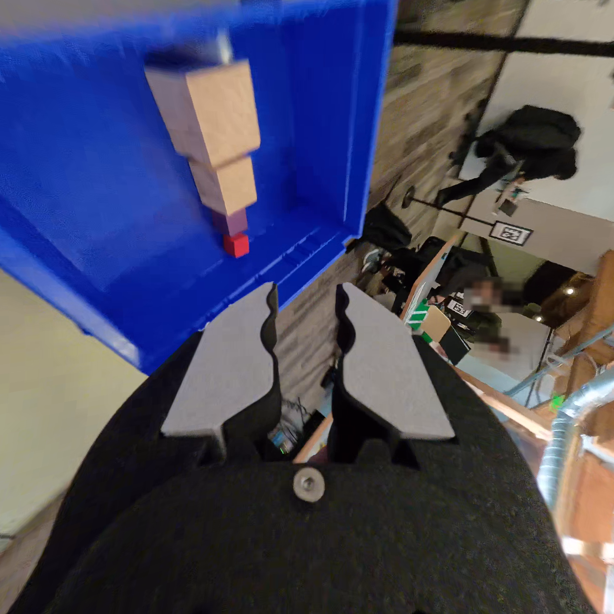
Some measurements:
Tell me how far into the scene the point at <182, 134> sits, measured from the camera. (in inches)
7.6 inches, roughly.
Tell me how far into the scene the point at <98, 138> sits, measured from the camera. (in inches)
7.0 inches, roughly.
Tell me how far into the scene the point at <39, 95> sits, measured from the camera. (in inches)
5.9 inches, roughly.
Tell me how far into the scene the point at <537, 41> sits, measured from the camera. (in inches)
43.1 inches, roughly.
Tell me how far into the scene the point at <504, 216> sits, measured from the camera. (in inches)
174.5 inches, roughly.
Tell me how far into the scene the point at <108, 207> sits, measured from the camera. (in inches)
7.9 inches, roughly.
